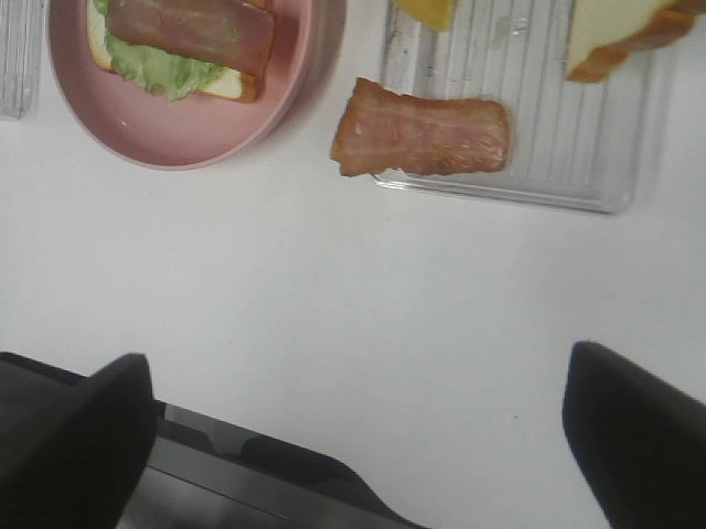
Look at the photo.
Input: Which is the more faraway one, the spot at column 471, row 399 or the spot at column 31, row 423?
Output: The spot at column 471, row 399.
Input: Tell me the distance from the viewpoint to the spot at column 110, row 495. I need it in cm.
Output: 10.3 cm.
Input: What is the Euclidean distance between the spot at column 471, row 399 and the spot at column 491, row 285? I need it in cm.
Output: 7.1 cm.
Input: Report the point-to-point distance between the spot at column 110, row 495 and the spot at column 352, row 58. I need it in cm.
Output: 30.3 cm.
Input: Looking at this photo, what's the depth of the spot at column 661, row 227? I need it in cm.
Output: 30.2 cm.
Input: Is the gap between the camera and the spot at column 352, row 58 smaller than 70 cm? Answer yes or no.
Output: Yes.
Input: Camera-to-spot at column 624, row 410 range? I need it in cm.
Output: 9.6 cm.
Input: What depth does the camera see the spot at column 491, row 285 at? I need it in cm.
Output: 33.2 cm.
